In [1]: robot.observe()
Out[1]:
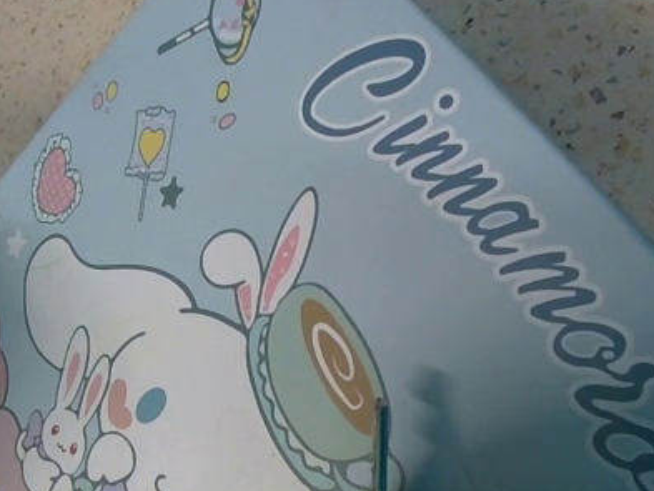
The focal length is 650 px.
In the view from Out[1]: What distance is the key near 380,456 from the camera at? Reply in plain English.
The key near 380,456 sits 9.3 centimetres from the camera.
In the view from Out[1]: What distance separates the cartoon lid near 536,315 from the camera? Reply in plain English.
The camera is separated from the cartoon lid near 536,315 by 8.8 centimetres.
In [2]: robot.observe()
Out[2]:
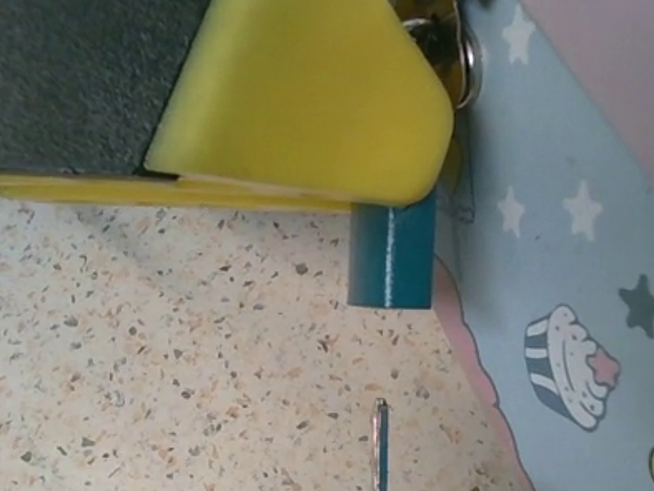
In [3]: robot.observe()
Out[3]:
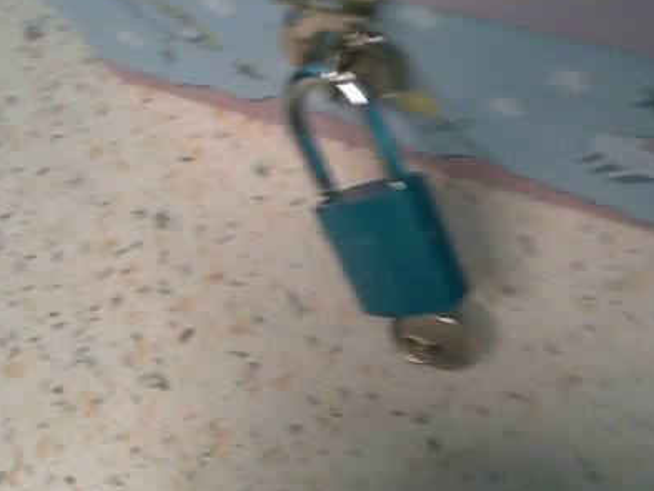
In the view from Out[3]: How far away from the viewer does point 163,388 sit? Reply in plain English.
The distance between the lens and point 163,388 is 14.5 centimetres.
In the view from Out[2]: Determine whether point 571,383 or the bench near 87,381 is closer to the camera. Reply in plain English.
Point 571,383 and the bench near 87,381 differ in depth, and the closer of them is point 571,383.
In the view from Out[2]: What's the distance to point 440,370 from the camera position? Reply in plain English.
Measured from the camera, point 440,370 is 16.4 centimetres away.
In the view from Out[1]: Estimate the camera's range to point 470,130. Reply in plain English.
Along the camera's viewing axis, point 470,130 is 10.0 centimetres out.
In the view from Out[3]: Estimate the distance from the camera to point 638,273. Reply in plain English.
Point 638,273 has a depth from the camera of 12.9 centimetres.
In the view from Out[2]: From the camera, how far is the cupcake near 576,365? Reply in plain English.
From the lens, the cupcake near 576,365 is about 9.3 centimetres away.
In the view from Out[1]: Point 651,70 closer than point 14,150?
Yes.
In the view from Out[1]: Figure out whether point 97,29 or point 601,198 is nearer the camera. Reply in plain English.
Of point 97,29 and point 601,198, the one nearer the lens is point 601,198.
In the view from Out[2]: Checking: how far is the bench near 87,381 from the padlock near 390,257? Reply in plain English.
Measured in 3D, the distance from the bench near 87,381 to the padlock near 390,257 is 12.5 centimetres.
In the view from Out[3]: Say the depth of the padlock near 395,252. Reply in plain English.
The depth at the padlock near 395,252 is 11.6 centimetres.
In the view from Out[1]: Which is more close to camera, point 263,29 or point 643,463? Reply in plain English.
Point 263,29 and point 643,463 differ in depth, and the closer of them is point 643,463.
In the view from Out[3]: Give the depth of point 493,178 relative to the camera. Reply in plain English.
From the lens, point 493,178 is about 13.9 centimetres away.
